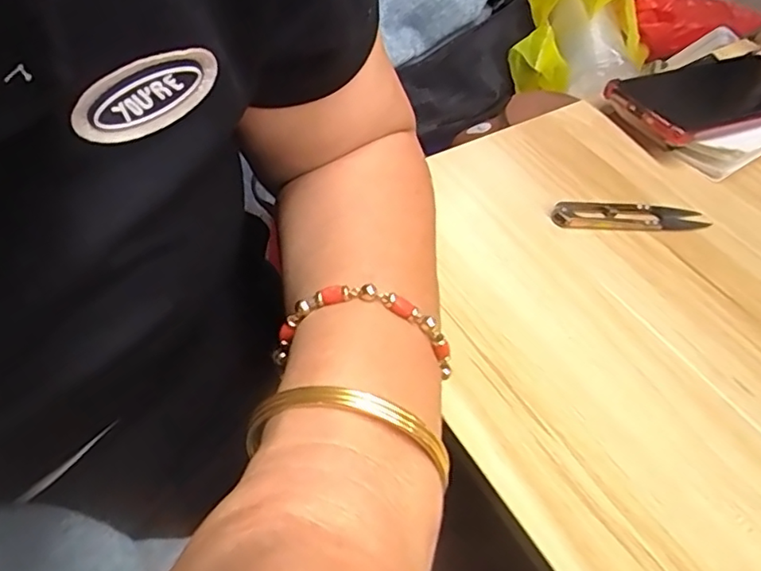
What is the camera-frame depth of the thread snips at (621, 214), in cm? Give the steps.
Edge pixels: (550, 216), (709, 222)
Actual span across the view ≈ 10.7 cm
Span in pixels = √((709 - 550)² + (222 - 216)²) = 159 px
Focal length ≈ 590 px
Depth = focal length · actual span / span in pixels = 590 · 10.7 / 159 = 39.7 cm
